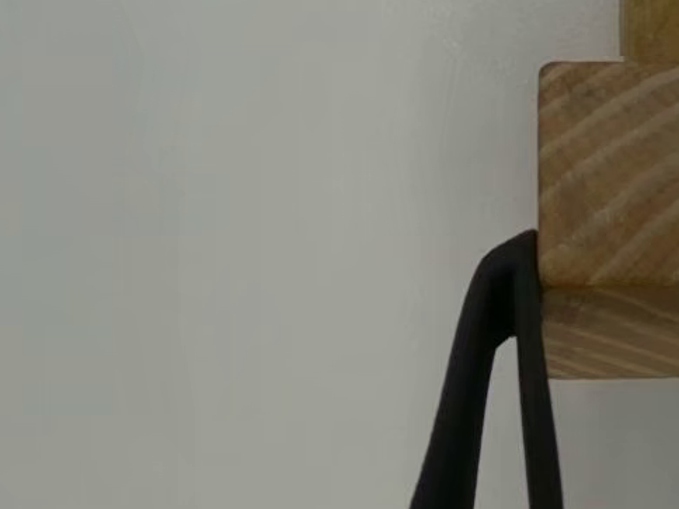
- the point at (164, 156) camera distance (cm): 24
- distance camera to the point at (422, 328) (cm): 23
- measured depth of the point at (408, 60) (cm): 22
